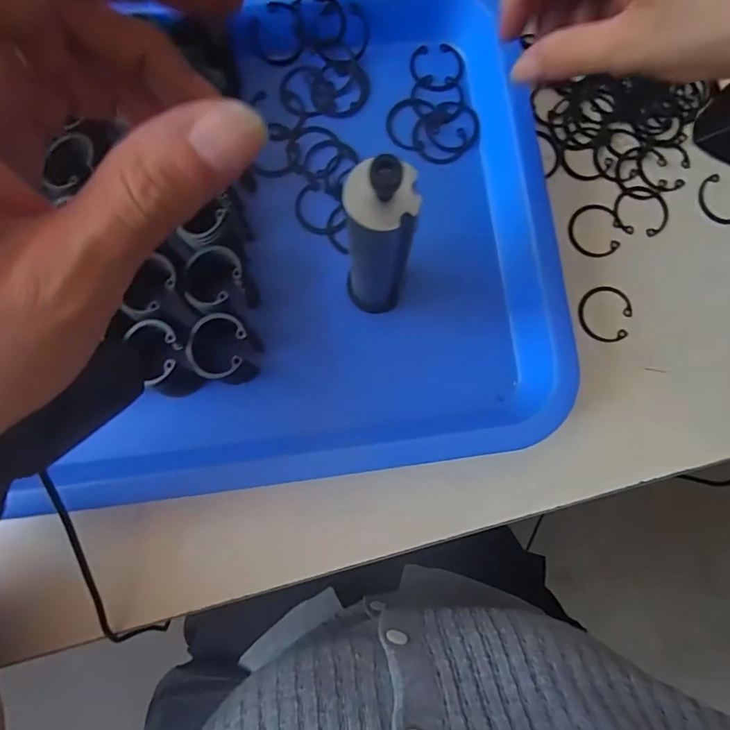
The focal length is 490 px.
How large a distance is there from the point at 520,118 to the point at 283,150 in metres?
0.150

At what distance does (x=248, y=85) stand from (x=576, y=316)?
0.264 meters

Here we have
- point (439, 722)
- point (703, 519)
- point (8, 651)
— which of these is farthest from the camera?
point (703, 519)

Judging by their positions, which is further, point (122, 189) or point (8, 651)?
point (8, 651)

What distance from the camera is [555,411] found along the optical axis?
0.906 ft

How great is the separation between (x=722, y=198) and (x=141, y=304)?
14.83 inches

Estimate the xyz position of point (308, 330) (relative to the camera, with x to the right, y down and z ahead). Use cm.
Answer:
(-3.7, -2.2, 31.6)

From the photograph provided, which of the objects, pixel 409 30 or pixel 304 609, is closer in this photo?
pixel 409 30

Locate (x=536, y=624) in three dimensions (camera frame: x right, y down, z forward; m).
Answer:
(0.089, 0.136, 0.255)

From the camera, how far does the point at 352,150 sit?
0.325m

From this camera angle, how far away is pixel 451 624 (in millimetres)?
267

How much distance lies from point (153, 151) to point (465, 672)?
0.817 feet

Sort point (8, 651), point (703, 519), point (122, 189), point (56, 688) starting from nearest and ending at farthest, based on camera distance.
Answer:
point (122, 189), point (8, 651), point (56, 688), point (703, 519)

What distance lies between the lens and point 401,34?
0.332m

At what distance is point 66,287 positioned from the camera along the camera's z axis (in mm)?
102

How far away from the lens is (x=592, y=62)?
0.207 m

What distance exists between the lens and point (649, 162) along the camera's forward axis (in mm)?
329

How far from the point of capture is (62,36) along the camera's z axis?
0.125 meters

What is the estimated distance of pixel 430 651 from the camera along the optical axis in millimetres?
248

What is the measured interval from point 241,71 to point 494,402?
27.2 cm

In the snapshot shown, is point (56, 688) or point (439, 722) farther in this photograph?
point (56, 688)

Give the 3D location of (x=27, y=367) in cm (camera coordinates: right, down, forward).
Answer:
(-7.4, 0.1, 10.7)

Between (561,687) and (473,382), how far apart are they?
165 mm
